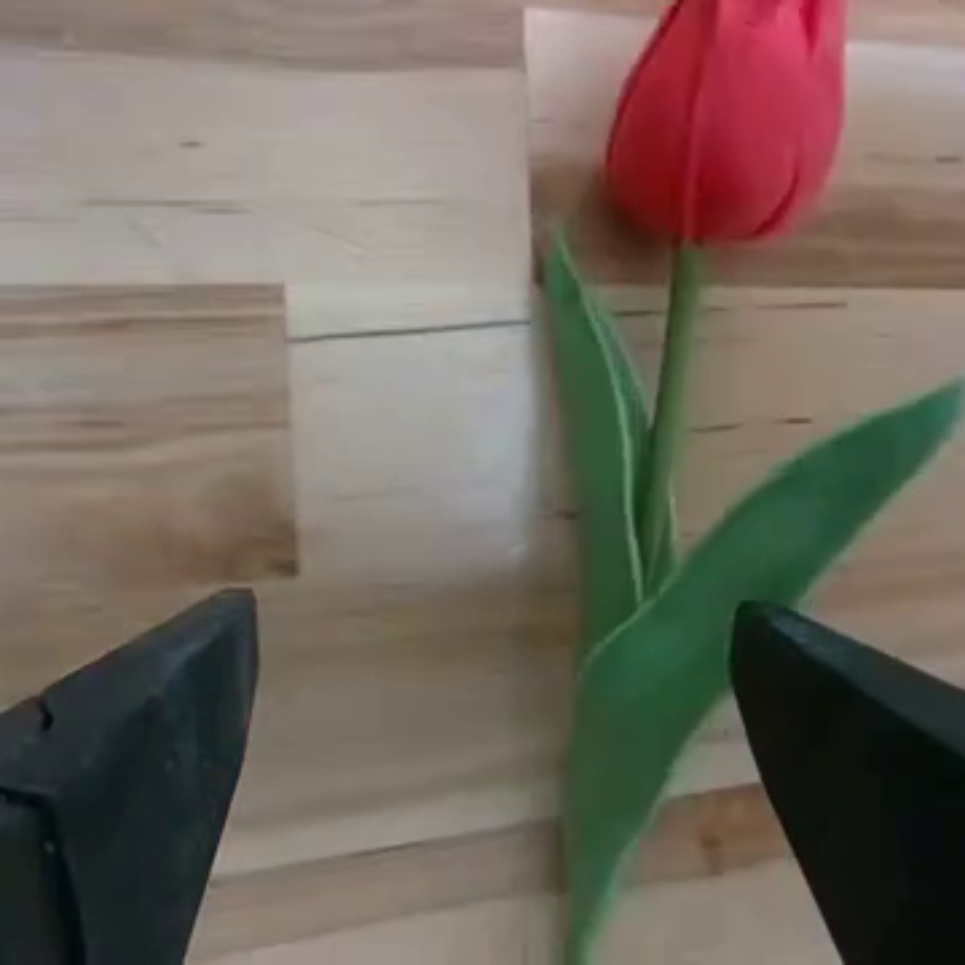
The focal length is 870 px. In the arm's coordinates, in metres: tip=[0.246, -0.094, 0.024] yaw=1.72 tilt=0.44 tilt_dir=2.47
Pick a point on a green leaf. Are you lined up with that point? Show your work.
Green leaf: at (604, 424)
Spot straight below the gripper: (428, 598)
Offset right in the image ≈ 0.027 m
Offset up in the image ≈ 0.027 m
Image right, in the arm's axes = (cos(yaw), sin(yaw)) = (cos(1.72), sin(1.72)) = (-0.149, 0.989)
Image up, in the arm's axes = (-sin(yaw), cos(yaw)) = (-0.989, -0.149)
Move = offset right × image right + offset up × image up = 0.027 × (-0.149, 0.989) + 0.027 × (-0.989, -0.149) = (-0.031, 0.023) m
Goal = tip + move = (0.246, -0.094) + (-0.031, 0.023) = (0.215, -0.071) m
Distance to move = √((-0.031)² + 0.023²) = 0.039 m
Lined up (within 0.02 m)? 0.039 ≥ 0.02, so no
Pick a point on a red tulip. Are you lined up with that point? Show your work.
Red tulip: at (725, 138)
Spot straight below the gripper: (428, 598)
Offset right in the image ≈ 0.035 m
Offset up in the image ≈ 0.067 m
Image right, in the arm's axes = (cos(yaw), sin(yaw)) = (cos(1.72), sin(1.72)) = (-0.149, 0.989)
Image up, in the arm's axes = (-sin(yaw), cos(yaw)) = (-0.989, -0.149)
Move = offset right × image right + offset up × image up = 0.035 × (-0.149, 0.989) + 0.067 × (-0.989, -0.149) = (-0.071, 0.025) m
Goal = tip + move = (0.246, -0.094) + (-0.071, 0.025) = (0.175, -0.069) m
Distance to move = √((-0.071)² + 0.025²) = 0.075 m
Lined up (within 0.02 m)? 0.075 ≥ 0.02, so no
